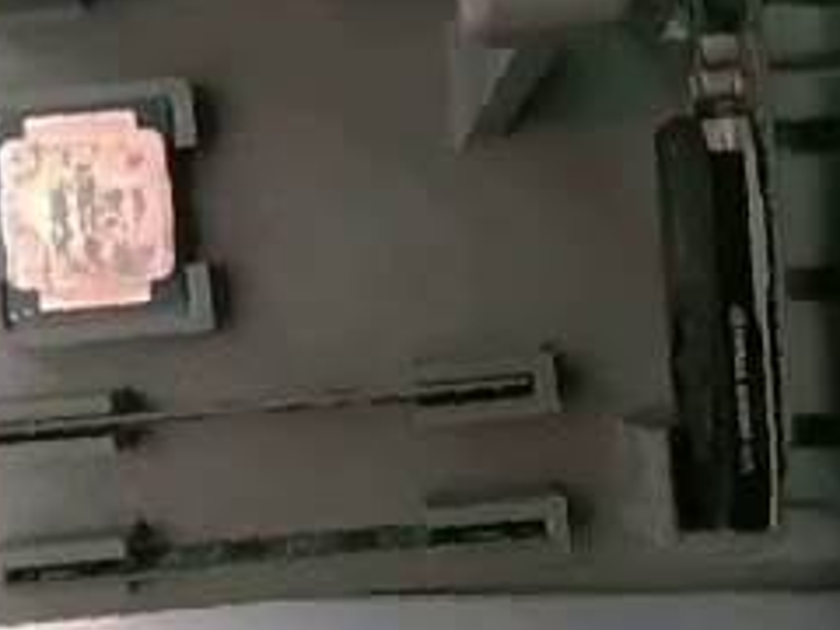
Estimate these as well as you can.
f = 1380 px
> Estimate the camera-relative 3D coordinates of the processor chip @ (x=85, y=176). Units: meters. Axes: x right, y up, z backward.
(-0.078, 0.036, -0.348)
